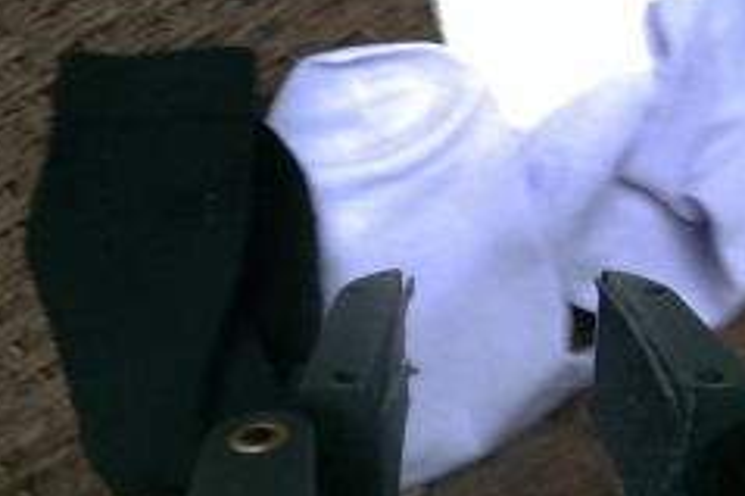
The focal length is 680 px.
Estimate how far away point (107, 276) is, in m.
0.181
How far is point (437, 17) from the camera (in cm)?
21.7
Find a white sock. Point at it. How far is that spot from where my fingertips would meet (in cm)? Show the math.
Where the fingertips would meet: at (494, 329), depth ≈ 11.4 cm
White sock: at (388, 123), depth ≈ 21.3 cm
Forward = object depth − fingertip depth = 21.3 − 11.4 = 9.9 cm
Right of the fingertips ≈ -2.5 cm
Down from the fingertips ≈ -5.8 cm
Distance = √(forward² + right² + down²) = √(9.9² + (-2.5)² + (-5.8)²) = 11.7 cm
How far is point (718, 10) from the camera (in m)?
0.214
